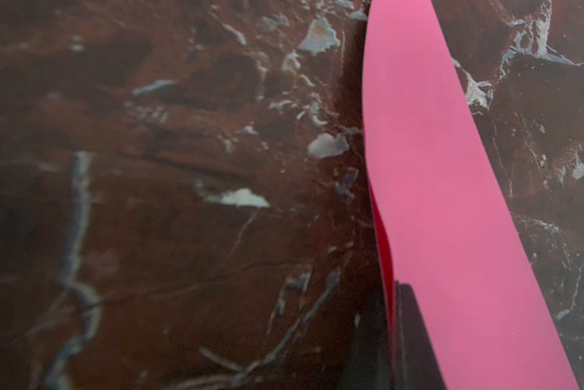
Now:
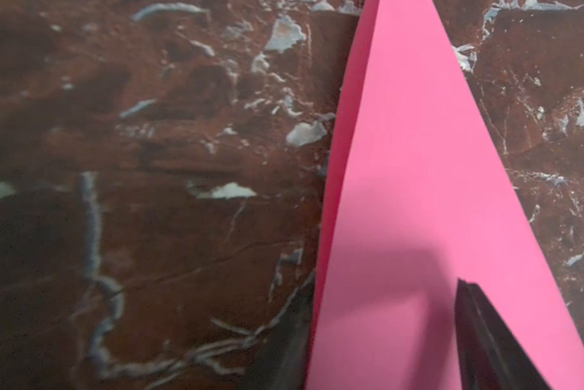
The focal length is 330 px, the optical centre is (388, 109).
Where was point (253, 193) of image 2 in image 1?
[265, 204]
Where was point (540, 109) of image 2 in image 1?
[543, 156]
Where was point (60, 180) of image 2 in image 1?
[48, 157]
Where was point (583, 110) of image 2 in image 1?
[578, 164]
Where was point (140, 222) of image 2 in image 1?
[135, 221]
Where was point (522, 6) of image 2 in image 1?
[535, 53]
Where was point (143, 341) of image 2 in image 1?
[115, 371]
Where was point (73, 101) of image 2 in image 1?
[80, 66]
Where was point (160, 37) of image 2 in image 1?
[191, 13]
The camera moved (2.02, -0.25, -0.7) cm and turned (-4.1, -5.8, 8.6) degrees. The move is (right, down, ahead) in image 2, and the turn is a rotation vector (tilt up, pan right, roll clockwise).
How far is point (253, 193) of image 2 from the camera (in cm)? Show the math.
Same point in image 1: (265, 204)
Lens distortion: small, but non-square pixels can throw off triangulation
Estimated depth ≈ 9.7 cm
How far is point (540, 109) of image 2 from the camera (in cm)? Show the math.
Same point in image 1: (543, 156)
Lens distortion: small
Without the rotation = (543, 156) rotated by (4.1, 5.8, -8.6) degrees = (589, 107)
Shift in x = 589 − 540 = 49 px
Pixels from centre = 589 − 388 = 201 px
Depth = (focal length × move right − pixels from centre × move ahead) ÷ shift = (330 × 2.02 − 201 × (-0.7)) ÷ 49 = (666.6 − (-140.7)) ÷ 49 = 807.3 ÷ 49 = 16.5 cm
